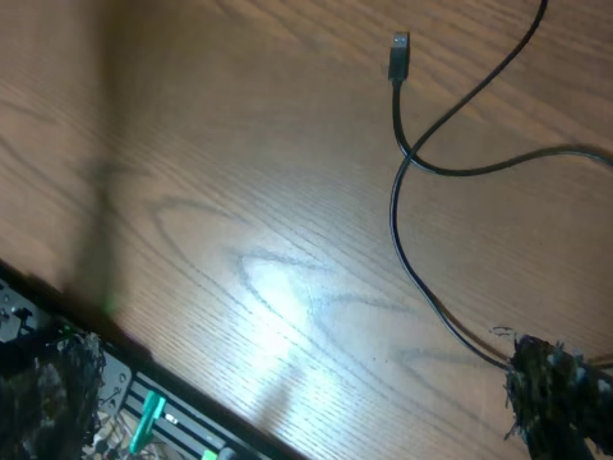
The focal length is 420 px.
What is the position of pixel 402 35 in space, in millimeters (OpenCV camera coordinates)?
(85, -171, 364)

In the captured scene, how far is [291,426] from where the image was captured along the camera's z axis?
441 millimetres

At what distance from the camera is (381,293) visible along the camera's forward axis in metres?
0.400

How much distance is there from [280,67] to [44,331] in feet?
1.313

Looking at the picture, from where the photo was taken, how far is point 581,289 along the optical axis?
355 mm

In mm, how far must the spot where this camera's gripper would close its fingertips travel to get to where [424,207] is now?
310

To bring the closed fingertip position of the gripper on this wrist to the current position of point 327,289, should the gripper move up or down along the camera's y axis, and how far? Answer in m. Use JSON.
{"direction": "down", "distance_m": 0.024}

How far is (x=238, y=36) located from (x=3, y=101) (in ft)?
1.039

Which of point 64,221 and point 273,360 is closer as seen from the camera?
point 273,360

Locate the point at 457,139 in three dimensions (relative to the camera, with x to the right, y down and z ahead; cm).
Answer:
(13.2, -7.9, 36.6)

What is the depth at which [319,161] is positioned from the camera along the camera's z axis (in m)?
0.399

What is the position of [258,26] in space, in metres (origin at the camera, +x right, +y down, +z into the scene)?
(-0.047, -0.198, 0.399)

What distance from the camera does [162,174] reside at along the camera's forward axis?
0.445 metres

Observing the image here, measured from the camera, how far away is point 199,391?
1.529 feet

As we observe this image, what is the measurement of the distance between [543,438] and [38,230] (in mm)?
563

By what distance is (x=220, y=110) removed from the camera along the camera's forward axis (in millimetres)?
419

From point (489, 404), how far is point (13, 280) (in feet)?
1.832

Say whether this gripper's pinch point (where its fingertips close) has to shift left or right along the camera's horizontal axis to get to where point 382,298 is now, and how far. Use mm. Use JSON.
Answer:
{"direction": "right", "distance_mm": 76}

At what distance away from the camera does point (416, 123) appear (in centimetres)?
37.3

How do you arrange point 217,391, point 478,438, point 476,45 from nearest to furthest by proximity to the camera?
point 476,45 < point 478,438 < point 217,391

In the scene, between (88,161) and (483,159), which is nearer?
(483,159)

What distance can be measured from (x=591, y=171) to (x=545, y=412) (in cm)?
32.9

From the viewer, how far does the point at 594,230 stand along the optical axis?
347mm

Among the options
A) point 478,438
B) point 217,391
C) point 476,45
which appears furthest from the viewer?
point 217,391

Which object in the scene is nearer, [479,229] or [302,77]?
[479,229]

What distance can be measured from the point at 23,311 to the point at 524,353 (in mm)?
552

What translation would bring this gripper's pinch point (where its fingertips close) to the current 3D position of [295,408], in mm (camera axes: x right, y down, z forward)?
(-8, 154, 342)
